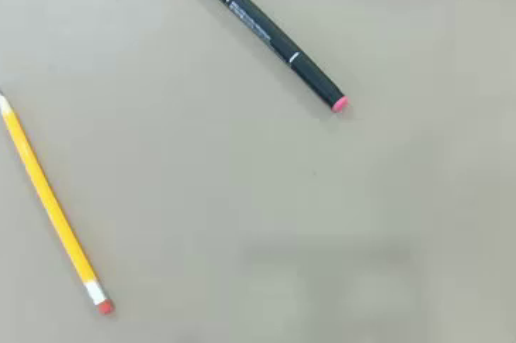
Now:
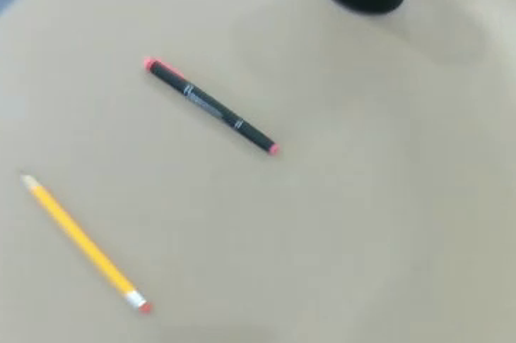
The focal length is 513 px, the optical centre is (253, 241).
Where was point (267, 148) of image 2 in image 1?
[331, 102]
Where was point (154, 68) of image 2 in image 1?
out of view
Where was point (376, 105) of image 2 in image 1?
[513, 65]
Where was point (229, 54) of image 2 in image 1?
out of view
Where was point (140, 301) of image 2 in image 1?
[100, 298]
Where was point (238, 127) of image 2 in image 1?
[291, 61]
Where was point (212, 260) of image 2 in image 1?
[214, 258]
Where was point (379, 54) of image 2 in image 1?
out of view
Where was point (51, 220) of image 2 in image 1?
[17, 160]
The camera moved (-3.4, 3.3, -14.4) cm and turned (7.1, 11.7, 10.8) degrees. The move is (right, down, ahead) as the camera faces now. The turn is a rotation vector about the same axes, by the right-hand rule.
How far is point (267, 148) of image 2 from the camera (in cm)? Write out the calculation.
In image 1: (331, 102)
Lens distortion: small
Corrected for the turn = (331, 102) rotated by (-7.1, -11.7, -10.8) degrees = (205, 167)
Disparity in x = 205 − 267 = -62 px
Pixels from centre = 205 − 253 = -48 px
Depth = (focal length × move right − pixels from centre × move ahead) / disparity = (513 × (-3.4) − (-48) × (-14.4)) / (-62) = (-1744.2 − 691.2) / (-62) = -2435.4 / (-62) = 39.3 cm
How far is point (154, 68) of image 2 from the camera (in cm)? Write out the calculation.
In image 1: out of view, so can't triangulate
Estimated depth ≈ 41.2 cm
